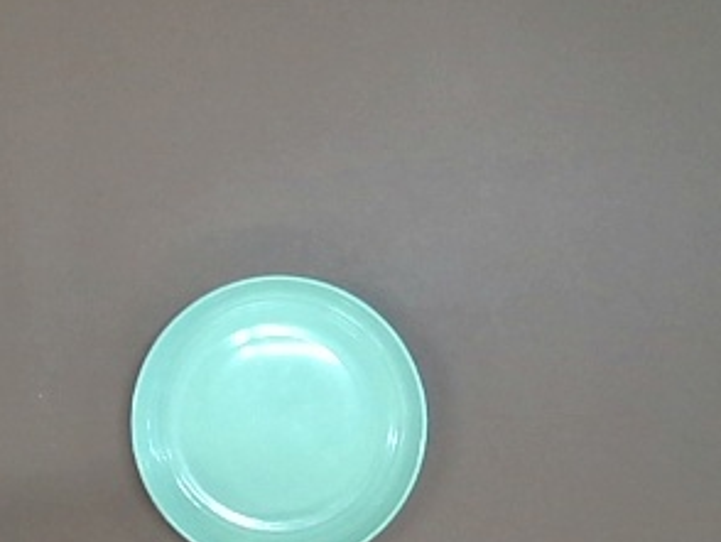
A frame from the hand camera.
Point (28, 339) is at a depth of 63.8 centimetres.
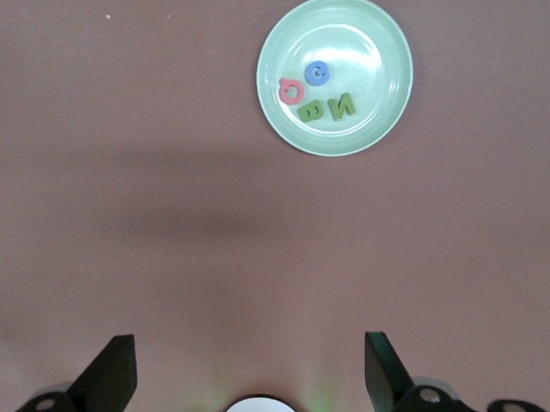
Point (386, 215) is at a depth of 56.3 centimetres.
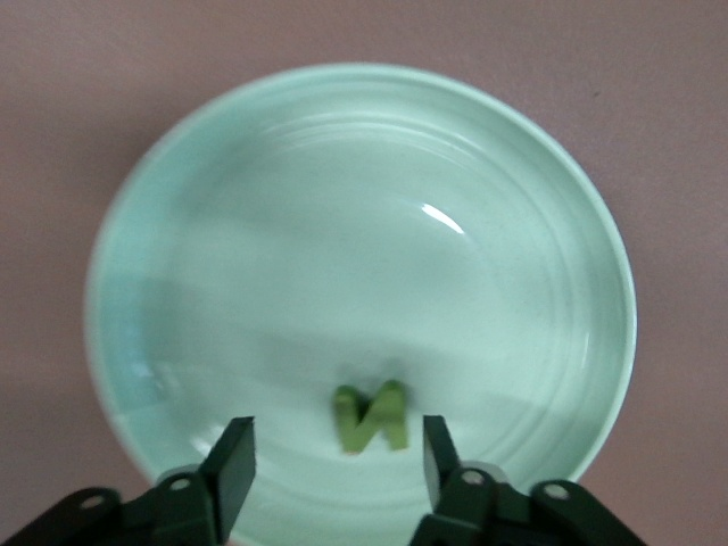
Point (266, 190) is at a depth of 16.5 centimetres.
